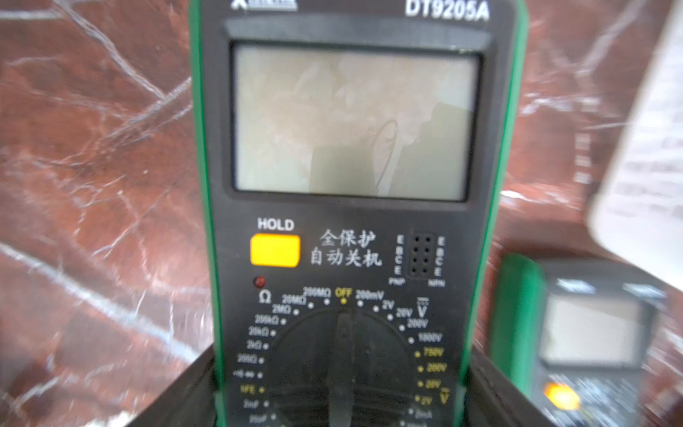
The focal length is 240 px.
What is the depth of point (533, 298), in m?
0.126
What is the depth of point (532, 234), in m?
0.148
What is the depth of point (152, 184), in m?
0.121
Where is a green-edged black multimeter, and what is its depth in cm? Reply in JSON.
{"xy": [577, 310], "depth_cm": 12.8}
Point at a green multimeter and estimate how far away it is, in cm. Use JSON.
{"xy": [356, 100], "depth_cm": 6.1}
